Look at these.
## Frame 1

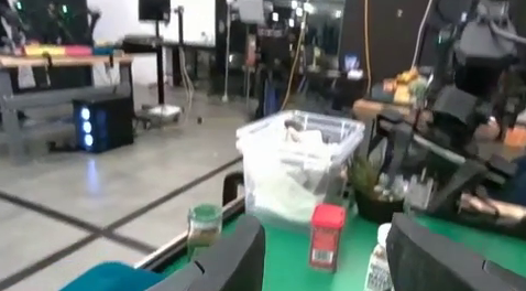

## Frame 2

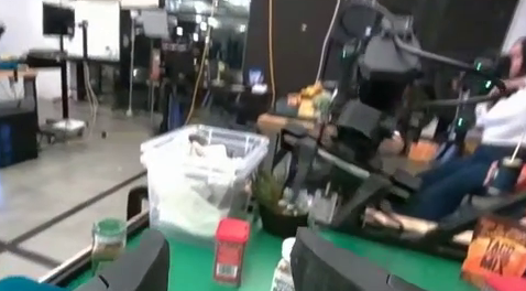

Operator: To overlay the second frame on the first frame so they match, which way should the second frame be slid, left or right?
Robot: Right.
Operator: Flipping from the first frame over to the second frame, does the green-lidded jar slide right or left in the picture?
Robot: Left.
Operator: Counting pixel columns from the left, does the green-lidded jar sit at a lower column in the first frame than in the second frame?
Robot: No.
